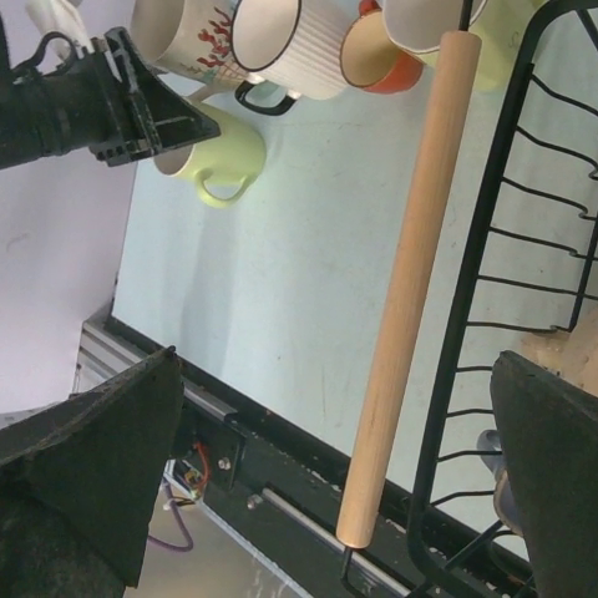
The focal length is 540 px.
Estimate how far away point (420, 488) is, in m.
0.296
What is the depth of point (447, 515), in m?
0.452
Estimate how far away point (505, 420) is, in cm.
13.6
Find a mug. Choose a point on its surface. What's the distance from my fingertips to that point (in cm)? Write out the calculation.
Where the fingertips would meet: at (334, 360), depth ≈ 14.9 cm
Mug: at (224, 161), depth ≈ 55.2 cm
Ahead = object depth − fingertip depth = 55.2 − 14.9 = 40.3 cm
Right of the fingertips ≈ -11.7 cm
Down from the fingertips ≈ -15.9 cm
Straight-line distance = √(ahead² + right² + down²) = √(40.3² + (-11.7)² + (-15.9)²) = 44.9 cm
